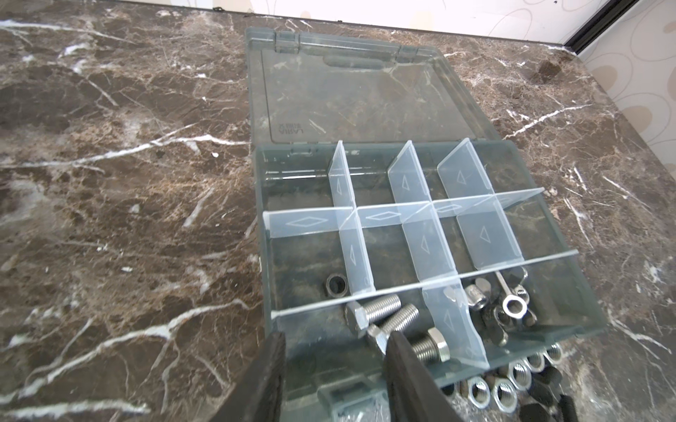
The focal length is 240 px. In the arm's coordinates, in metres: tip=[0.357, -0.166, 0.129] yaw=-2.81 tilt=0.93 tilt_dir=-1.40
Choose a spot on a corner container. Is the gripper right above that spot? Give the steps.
Corner container: pixel (311, 321)
Spot straight below the gripper: (303, 340)
Error right in the picture ≈ 0.006 m
Error up in the picture ≈ 0.014 m
Picture right, in the arm's axes = (cos(yaw), sin(yaw)) = (cos(-2.81), sin(-2.81)) = (-0.946, -0.326)
Picture up, in the arm's axes = (-sin(yaw), cos(yaw)) = (0.326, -0.946)
Move = error right * picture right + error up * picture up = 0.006 * (-0.946, -0.326) + 0.014 * (0.326, -0.946) = (-0.001, -0.015) m
New position = tip + move = (0.357, -0.166) + (-0.001, -0.015) = (0.356, -0.181) m
Length of the move = sqrt((-0.001)^2 + (-0.015)^2) = 0.015 m
Lined up (within 0.02 m)? 0.015 < 0.02, so yes
